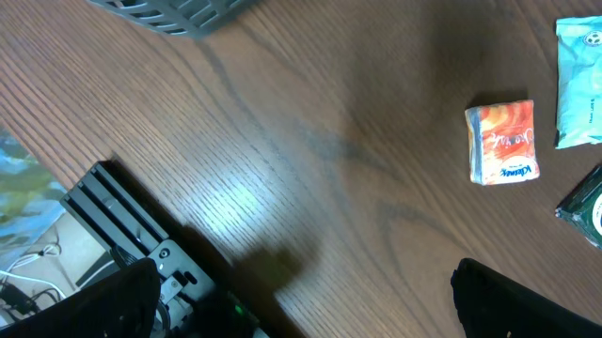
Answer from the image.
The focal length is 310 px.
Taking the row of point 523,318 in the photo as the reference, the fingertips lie above it.
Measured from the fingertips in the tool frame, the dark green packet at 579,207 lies 263 millimeters to the right, 86 millimeters down and 172 millimeters forward.
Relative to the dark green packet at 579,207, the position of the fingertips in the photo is lower.
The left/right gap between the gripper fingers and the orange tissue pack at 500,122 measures 175 millimeters to the right.
